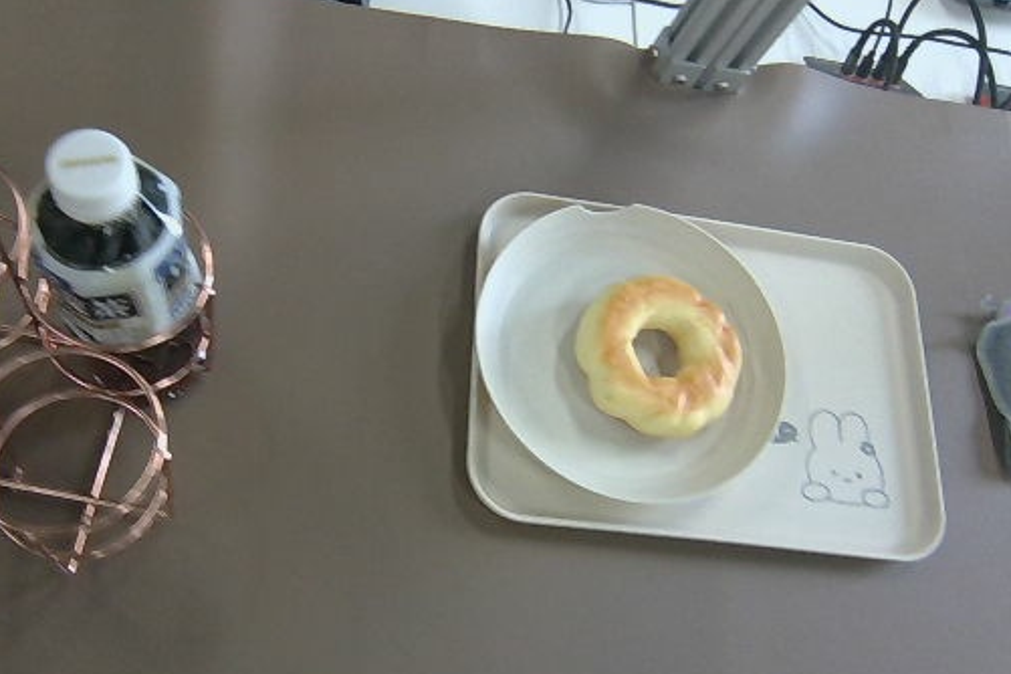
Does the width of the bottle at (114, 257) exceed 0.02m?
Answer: Yep
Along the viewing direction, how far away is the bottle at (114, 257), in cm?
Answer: Approximately 36.1cm
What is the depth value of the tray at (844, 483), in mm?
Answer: Approximately 588mm
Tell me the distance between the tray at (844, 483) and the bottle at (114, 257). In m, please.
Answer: Approximately 0.468m
